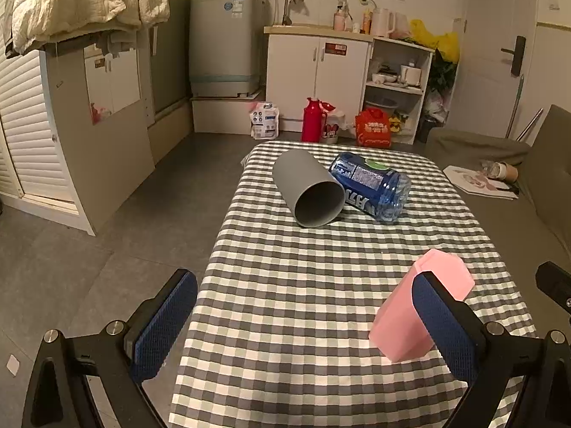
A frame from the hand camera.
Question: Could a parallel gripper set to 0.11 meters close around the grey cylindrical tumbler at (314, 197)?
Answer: yes

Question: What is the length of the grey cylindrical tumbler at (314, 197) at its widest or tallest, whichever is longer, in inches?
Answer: 4.4 inches

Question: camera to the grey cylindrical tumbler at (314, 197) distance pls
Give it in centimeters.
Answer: 37.1 centimeters

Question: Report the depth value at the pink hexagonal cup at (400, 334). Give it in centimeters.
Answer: 18.1 centimeters

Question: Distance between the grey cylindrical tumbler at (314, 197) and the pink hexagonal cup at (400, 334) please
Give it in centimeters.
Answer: 22.8 centimeters

